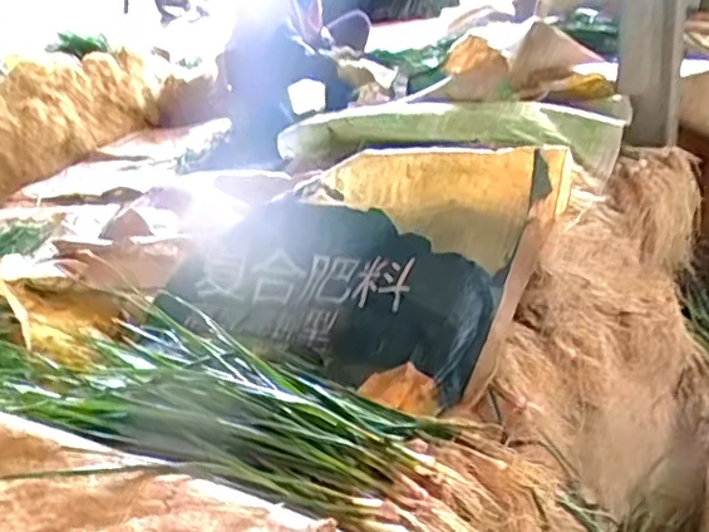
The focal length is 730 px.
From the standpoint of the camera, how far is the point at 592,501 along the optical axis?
956 millimetres

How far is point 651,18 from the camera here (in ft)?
3.49

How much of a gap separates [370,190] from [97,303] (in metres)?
0.67

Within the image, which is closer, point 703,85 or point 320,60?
point 703,85

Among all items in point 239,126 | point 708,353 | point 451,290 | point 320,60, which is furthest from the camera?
point 239,126

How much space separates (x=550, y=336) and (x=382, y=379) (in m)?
0.24

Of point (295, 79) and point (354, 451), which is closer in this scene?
point (354, 451)

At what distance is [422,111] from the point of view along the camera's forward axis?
1.13m

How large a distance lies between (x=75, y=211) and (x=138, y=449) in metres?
1.81

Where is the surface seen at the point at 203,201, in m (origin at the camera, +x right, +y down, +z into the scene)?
(-0.342, -0.147, 1.660)

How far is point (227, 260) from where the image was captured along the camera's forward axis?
0.99 metres

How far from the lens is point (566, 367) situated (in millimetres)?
890

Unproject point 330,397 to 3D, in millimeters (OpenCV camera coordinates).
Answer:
(-22, 124, 686)

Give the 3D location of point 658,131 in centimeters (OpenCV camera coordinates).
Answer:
(46.9, -20.9, 111.5)

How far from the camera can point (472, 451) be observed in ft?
2.12

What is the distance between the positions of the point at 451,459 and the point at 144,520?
258 mm

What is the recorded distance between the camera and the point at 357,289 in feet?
2.98

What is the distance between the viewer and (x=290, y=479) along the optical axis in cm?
60.2

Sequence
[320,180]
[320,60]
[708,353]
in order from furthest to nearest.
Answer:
[320,60] > [708,353] > [320,180]

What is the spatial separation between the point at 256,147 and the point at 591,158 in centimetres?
177.2

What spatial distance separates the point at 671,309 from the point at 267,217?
1.844 feet

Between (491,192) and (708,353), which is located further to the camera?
(708,353)

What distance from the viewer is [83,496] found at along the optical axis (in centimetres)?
56.0
